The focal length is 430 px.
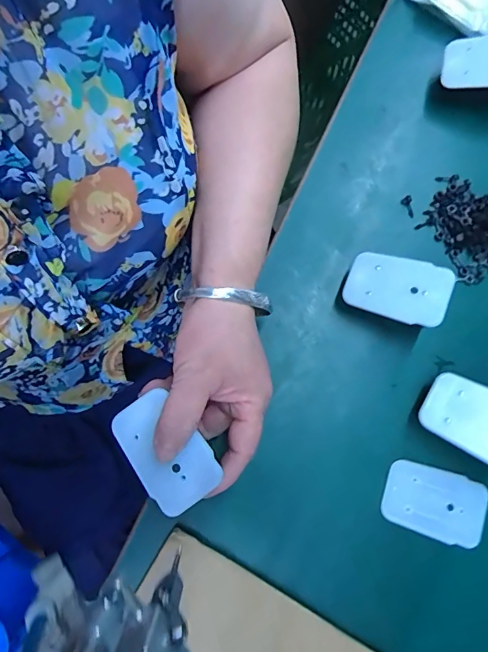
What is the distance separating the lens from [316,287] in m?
0.338

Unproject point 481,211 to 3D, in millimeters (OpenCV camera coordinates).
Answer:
(187, -90, 337)

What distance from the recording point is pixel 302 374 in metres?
0.331

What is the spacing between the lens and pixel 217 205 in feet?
0.915

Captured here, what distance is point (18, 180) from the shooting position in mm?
197

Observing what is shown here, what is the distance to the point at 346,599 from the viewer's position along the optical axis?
289 millimetres

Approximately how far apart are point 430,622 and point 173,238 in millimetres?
307

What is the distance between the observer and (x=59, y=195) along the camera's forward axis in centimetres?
21.2

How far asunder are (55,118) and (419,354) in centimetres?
28.1

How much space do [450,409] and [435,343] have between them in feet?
0.191

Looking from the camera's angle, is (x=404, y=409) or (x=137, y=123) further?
(x=404, y=409)

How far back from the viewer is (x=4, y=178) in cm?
19.5

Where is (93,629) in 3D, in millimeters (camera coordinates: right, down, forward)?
(-49, 99, 140)

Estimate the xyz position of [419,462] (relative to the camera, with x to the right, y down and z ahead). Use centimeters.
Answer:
(12.7, 9.9, 30.8)

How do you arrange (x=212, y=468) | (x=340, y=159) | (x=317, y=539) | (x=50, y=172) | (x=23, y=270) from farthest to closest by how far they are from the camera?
(x=340, y=159)
(x=317, y=539)
(x=212, y=468)
(x=23, y=270)
(x=50, y=172)

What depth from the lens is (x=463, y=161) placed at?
351 millimetres

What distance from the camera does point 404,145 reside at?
0.360 m

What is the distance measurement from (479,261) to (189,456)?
0.264 m

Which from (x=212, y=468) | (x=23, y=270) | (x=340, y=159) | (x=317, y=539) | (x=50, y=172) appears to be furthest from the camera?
(x=340, y=159)

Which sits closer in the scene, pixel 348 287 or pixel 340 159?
pixel 348 287

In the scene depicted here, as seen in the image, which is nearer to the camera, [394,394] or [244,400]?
[244,400]

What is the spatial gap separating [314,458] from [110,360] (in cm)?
18.2

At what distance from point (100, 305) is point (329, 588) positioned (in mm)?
243
